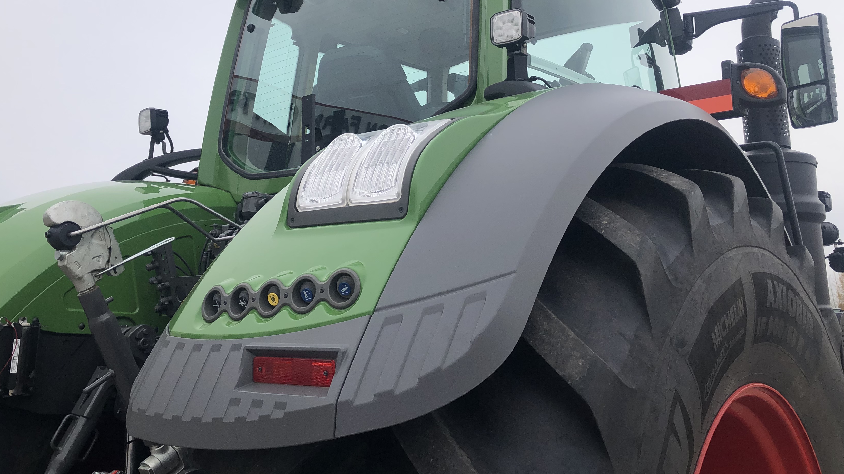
Distance of the rear fender at [428, 280] from the lens? I need it in metres.
around 2.02 m
